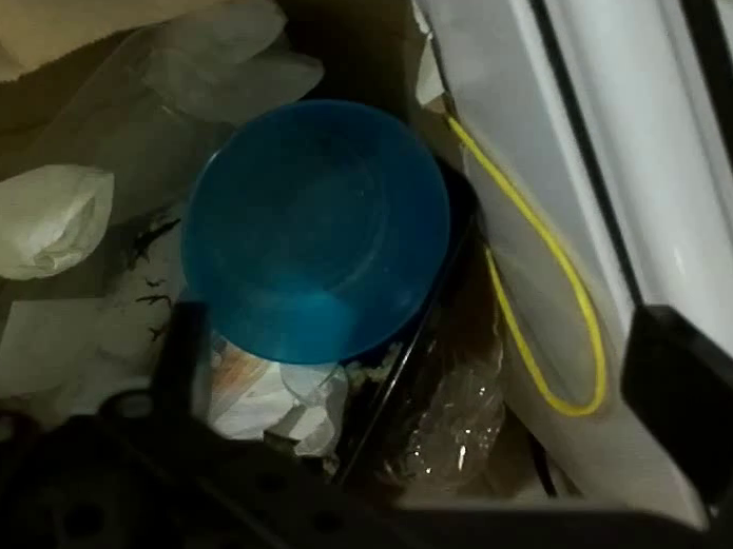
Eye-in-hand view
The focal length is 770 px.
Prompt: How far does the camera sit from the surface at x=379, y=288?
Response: ~37.9 centimeters

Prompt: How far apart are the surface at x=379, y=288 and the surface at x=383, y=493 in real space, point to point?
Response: ~10.2 centimeters

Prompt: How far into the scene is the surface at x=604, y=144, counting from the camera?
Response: ~21.8 centimeters

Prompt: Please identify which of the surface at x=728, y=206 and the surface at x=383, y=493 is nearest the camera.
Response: The surface at x=728, y=206

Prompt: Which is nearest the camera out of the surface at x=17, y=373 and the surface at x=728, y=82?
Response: The surface at x=728, y=82

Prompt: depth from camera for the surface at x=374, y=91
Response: ~38.3 centimeters

